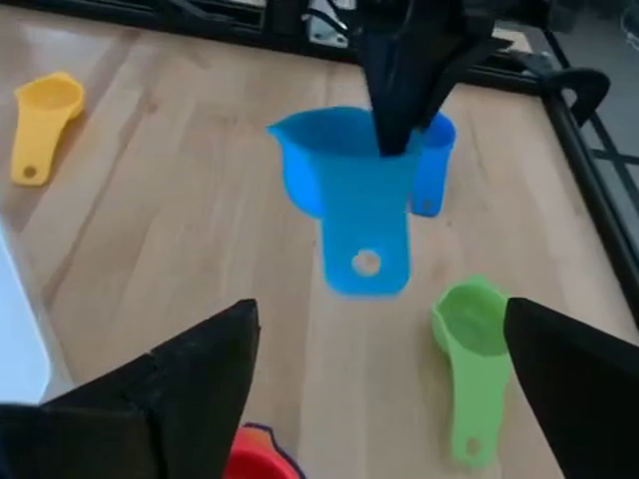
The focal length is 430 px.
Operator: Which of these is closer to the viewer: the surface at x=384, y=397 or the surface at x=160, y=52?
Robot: the surface at x=384, y=397
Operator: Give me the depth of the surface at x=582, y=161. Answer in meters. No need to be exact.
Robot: ~0.49 metres
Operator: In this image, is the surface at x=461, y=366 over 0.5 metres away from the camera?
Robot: no
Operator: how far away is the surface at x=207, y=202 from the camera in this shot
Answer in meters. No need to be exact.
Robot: ~0.40 metres
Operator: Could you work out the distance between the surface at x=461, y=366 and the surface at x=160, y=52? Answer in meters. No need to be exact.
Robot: ~0.49 metres
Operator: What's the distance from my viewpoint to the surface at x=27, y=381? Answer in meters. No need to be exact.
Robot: ~0.29 metres
